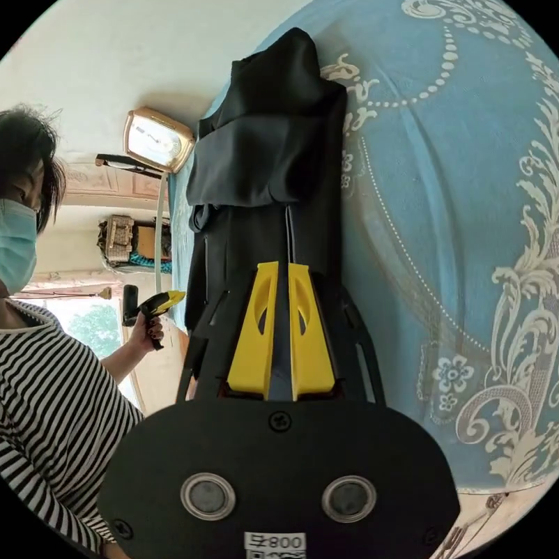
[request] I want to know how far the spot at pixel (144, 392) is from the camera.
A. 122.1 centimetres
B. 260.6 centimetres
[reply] B.
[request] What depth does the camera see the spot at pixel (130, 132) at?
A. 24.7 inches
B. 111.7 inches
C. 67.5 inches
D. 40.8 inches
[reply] A.
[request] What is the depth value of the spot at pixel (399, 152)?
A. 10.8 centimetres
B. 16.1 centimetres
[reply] B.
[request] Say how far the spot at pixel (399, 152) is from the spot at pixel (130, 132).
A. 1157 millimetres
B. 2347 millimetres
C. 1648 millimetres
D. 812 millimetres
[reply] A.
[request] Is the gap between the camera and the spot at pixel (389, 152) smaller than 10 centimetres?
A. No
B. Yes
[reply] A.
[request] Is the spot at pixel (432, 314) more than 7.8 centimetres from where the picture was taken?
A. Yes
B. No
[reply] A.
